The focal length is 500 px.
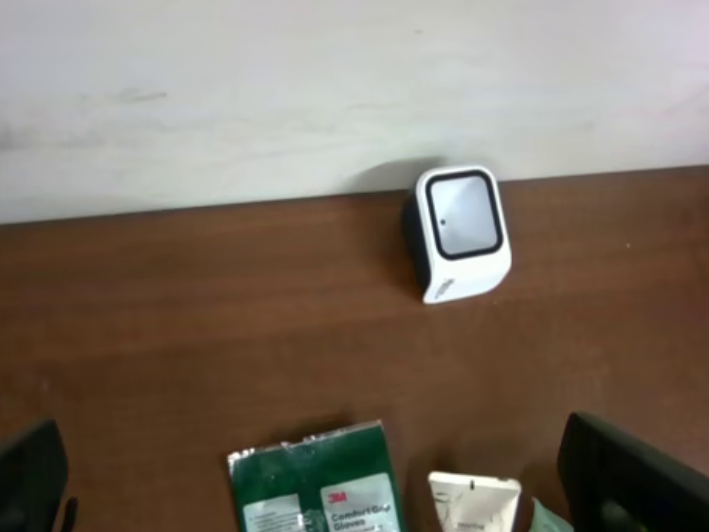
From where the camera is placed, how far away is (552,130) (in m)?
0.55

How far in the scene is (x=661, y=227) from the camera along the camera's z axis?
0.65 m

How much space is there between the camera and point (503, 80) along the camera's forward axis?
45.3 cm

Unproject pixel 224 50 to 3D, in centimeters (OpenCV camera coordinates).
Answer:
(-9.4, -15.6, 35.4)

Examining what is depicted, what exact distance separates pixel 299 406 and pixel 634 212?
0.49 m

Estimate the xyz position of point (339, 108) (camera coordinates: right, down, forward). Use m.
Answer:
(-0.014, -0.138, 0.441)

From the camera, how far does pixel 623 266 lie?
619 mm

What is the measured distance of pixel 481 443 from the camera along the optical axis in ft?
1.64

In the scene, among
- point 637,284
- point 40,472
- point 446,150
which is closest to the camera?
point 40,472

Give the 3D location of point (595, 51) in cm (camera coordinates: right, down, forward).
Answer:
(20.5, -18.3, 44.2)

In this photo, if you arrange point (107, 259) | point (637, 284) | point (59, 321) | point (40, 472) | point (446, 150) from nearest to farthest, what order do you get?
1. point (40, 472)
2. point (59, 321)
3. point (107, 259)
4. point (446, 150)
5. point (637, 284)

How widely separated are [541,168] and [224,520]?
20.58 inches

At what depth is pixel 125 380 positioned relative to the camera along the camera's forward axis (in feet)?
1.50

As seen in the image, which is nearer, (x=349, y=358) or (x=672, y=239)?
(x=349, y=358)

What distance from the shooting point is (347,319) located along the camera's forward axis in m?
0.52

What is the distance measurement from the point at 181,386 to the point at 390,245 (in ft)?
0.88

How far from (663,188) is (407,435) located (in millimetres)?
481

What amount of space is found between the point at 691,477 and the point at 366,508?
399 millimetres

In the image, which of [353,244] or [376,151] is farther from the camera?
[353,244]

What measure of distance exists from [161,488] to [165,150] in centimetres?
30.2

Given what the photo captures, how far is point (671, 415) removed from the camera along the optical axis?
55.1cm

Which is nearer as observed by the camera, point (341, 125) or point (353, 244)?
point (341, 125)

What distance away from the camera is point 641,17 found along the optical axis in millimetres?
416
